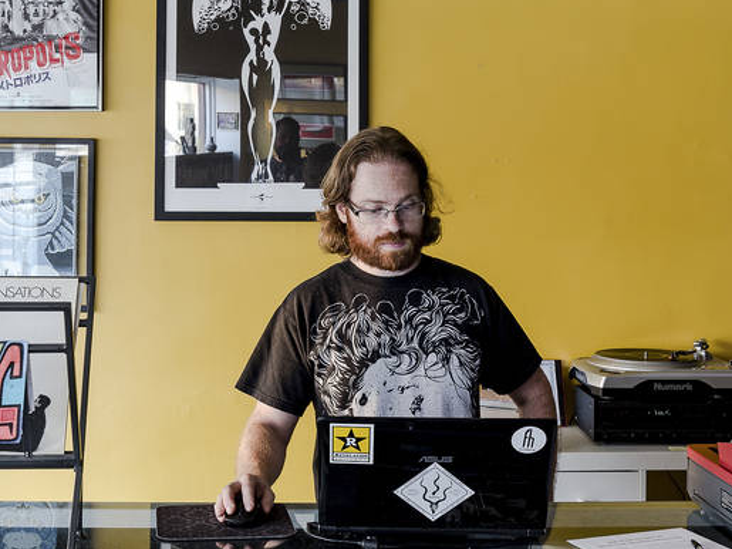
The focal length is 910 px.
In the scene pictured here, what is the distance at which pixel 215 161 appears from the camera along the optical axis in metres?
3.09

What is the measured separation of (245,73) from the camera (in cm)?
310

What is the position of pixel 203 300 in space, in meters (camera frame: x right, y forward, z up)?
(-0.56, 3.11, -0.09)

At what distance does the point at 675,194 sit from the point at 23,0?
232cm

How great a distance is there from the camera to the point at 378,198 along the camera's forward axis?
1.98 metres

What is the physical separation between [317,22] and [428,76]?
1.37 ft

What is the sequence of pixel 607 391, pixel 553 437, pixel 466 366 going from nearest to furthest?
pixel 553 437, pixel 466 366, pixel 607 391

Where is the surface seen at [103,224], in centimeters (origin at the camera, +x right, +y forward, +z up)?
(-89, 309, 17)

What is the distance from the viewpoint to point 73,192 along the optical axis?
307 centimetres

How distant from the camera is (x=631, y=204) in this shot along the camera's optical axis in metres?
3.15

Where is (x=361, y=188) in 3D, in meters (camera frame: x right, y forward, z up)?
(-0.01, 2.00, 0.19)

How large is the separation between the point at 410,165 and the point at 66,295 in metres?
0.88

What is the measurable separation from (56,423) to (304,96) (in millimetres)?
1979

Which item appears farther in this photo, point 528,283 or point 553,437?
point 528,283

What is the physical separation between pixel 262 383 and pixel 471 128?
1498 mm

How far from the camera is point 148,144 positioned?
3097 millimetres

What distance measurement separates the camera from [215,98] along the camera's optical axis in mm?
3095

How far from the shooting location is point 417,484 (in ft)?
4.18

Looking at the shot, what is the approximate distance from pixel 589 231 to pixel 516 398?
1.25 meters

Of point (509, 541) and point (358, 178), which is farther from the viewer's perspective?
point (358, 178)

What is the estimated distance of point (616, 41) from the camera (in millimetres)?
3141

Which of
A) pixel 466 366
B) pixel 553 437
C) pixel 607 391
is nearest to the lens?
pixel 553 437

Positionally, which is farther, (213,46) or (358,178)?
(213,46)
